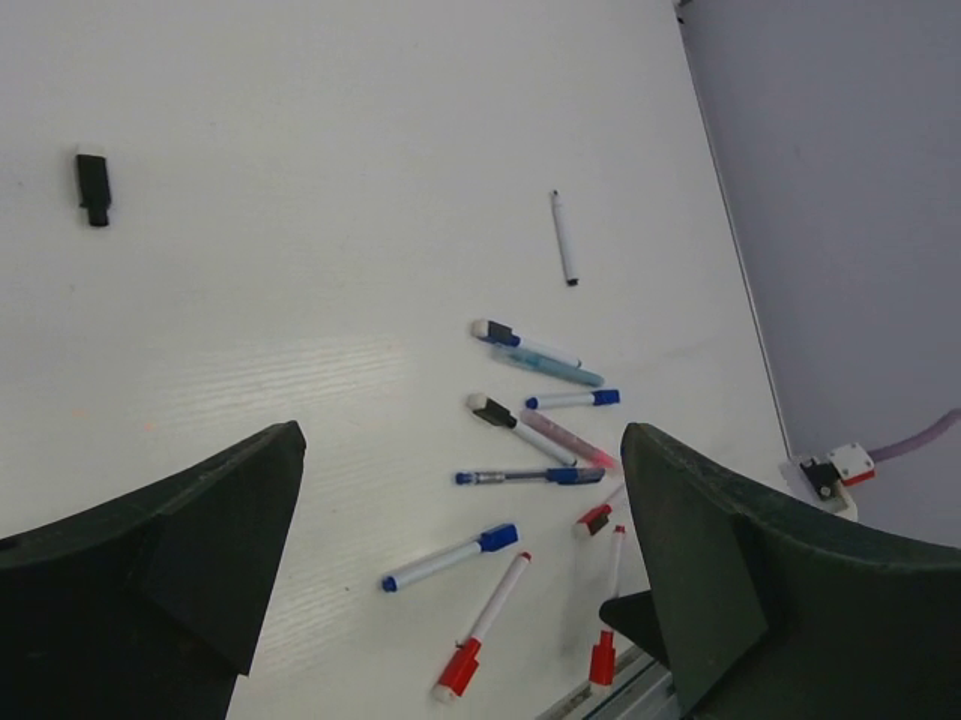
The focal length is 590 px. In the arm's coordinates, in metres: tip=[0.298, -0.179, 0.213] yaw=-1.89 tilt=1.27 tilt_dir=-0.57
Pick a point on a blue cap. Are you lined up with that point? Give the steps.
Blue cap: pixel (502, 536)
Where the gripper would land if lowered straight down: (225, 489)
Error right in the image ≈ 0.182 m
Error up in the image ≈ -0.022 m
Image right, in the arm's axes = (cos(yaw), sin(yaw)) = (cos(-1.89), sin(-1.89)) = (-0.314, -0.949)
Image up, in the arm's axes = (-sin(yaw), cos(yaw)) = (0.949, -0.314)
Move = error right * image right + error up * image up = 0.182 * (-0.314, -0.949) + (-0.022) * (0.949, -0.314) = (-0.078, -0.166) m
Target = tip + move = (0.298, -0.179) + (-0.078, -0.166) = (0.220, -0.345) m
Distance to move = sqrt((-0.078)^2 + (-0.166)^2) = 0.183 m
Lined up (within 0.02 m)? 0.183 >= 0.02, so no
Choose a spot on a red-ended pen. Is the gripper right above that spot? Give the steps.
Red-ended pen: pixel (461, 666)
Where the gripper would land if lowered straight down: (225, 489)
Error right in the image ≈ 0.150 m
Error up in the image ≈ -0.100 m
Image right, in the arm's axes = (cos(yaw), sin(yaw)) = (cos(-1.89), sin(-1.89)) = (-0.314, -0.949)
Image up, in the arm's axes = (-sin(yaw), cos(yaw)) = (0.949, -0.314)
Move = error right * image right + error up * image up = 0.150 * (-0.314, -0.949) + (-0.100) * (0.949, -0.314) = (-0.142, -0.111) m
Target = tip + move = (0.298, -0.179) + (-0.142, -0.111) = (0.156, -0.290) m
Distance to move = sqrt((-0.142)^2 + (-0.111)^2) = 0.180 m
Lined up (within 0.02 m)? 0.180 >= 0.02, so no
